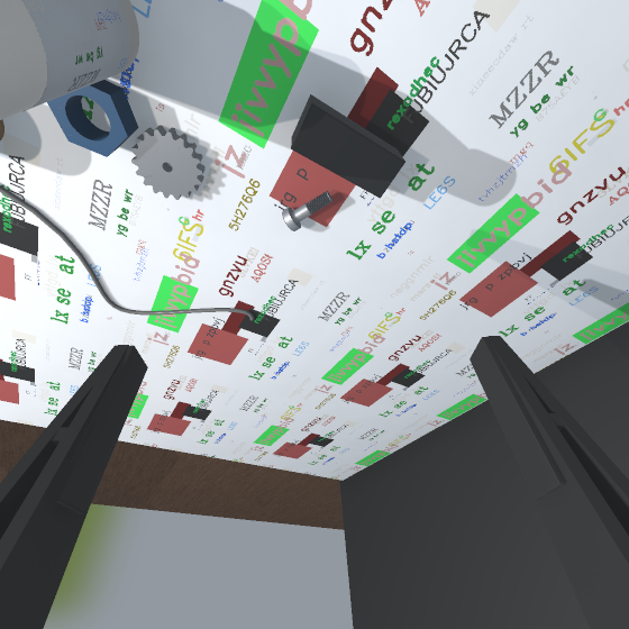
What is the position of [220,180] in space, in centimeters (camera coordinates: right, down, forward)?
(-7.2, -10.3, 24.5)

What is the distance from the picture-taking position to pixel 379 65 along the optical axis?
0.200 m

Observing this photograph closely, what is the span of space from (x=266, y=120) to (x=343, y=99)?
0.053m

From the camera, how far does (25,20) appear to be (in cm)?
10.6

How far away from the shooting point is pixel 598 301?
1.163 ft

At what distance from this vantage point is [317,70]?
0.200 metres

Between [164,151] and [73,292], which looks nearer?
[164,151]

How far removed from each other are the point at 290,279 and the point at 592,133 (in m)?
0.261

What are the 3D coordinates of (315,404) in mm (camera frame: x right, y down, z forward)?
(1, 138, 486)

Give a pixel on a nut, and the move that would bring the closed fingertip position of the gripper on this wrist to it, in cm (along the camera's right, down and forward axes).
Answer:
(85,128), offset (-14.8, -13.3, 11.4)

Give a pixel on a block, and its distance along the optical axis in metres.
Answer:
(345, 147), 0.206 metres

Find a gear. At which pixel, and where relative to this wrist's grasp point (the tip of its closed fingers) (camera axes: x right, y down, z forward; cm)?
(165, 152), offset (-10.2, -12.3, 12.6)

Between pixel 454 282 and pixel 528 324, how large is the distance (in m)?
0.128

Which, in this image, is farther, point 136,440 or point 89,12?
point 136,440

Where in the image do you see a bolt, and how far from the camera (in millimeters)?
(304,210), 250 millimeters

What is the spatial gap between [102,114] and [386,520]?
68.6 centimetres

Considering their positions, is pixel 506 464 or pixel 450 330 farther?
pixel 506 464

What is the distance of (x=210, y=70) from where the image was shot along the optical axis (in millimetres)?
198

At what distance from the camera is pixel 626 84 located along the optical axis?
212 millimetres

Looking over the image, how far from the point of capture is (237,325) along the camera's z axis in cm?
35.7

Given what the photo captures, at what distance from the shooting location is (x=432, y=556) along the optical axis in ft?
1.586
